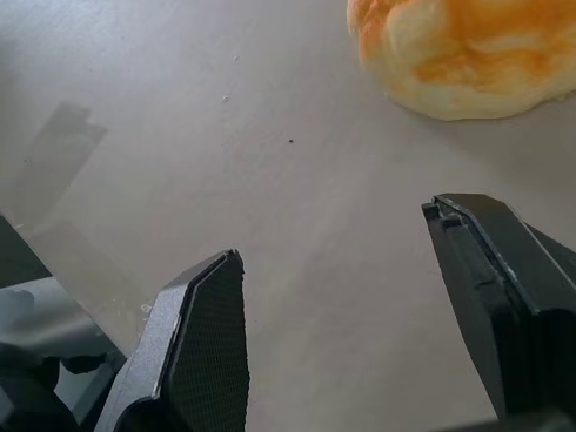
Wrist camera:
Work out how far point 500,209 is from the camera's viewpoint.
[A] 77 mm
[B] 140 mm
A
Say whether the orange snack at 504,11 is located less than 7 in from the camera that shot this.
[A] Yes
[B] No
A
